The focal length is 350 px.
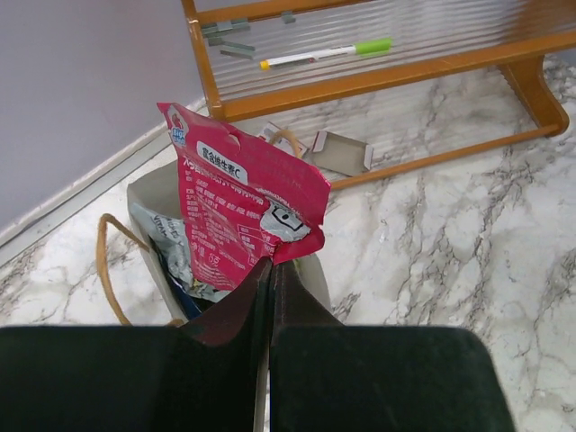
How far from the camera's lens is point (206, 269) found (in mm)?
187

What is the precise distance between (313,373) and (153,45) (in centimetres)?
47.7

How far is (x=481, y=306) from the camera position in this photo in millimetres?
434

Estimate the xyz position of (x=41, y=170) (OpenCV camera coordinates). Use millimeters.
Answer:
(-305, -61, 426)

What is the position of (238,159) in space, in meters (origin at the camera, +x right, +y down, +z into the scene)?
(-0.020, -0.023, 0.132)

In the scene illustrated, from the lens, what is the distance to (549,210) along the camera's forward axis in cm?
48.8

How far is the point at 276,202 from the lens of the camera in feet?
0.439

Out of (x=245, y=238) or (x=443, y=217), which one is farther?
(x=443, y=217)

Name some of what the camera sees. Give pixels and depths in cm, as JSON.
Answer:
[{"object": "silver-blue packet", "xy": [172, 244], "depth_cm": 24.7}, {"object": "red snack packet", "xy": [241, 202], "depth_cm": 14.5}]

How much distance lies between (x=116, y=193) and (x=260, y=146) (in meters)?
0.408

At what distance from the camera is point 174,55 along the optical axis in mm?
450

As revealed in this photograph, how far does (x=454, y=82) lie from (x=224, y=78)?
1.322 feet

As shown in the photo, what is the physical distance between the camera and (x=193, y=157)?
0.148 metres

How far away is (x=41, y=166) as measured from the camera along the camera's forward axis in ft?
1.386

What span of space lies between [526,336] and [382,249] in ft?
0.653

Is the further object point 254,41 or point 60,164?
point 60,164

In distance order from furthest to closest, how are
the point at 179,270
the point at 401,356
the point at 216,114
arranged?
1. the point at 216,114
2. the point at 179,270
3. the point at 401,356

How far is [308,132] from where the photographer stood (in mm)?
515
